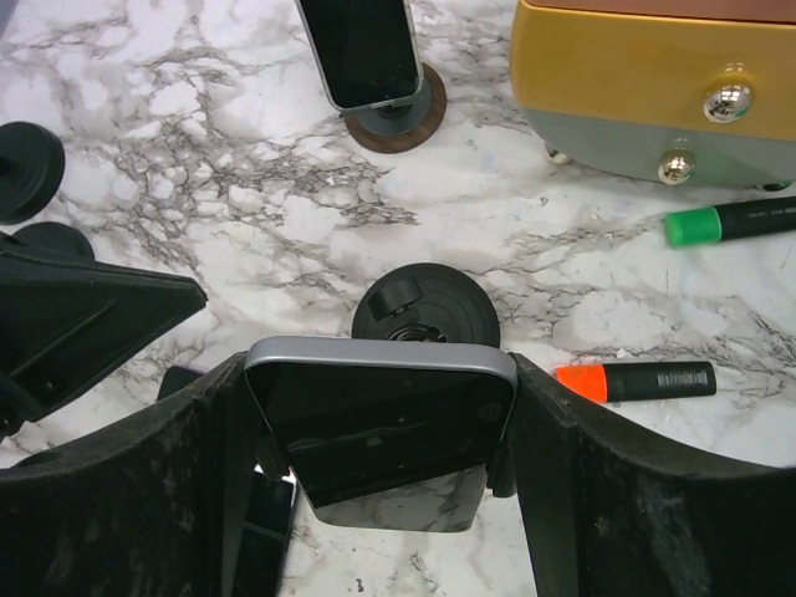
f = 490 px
Would taping a card over the left half of the image leave the green marker near column 766, row 217 mostly uncovered?
yes

In a horizontally flipped copy of this photo, which side of the green marker near column 766, row 217 would the orange marker near column 620, row 382 be on: left or right?
right

Could the gripper sweep through the whole right half of the photo and hit the orange marker near column 620, row 382?
yes

If you rotated this photo by 180 degrees, would the green marker near column 766, row 217 be the lower of the two, compared with the orange marker near column 620, row 382?
yes

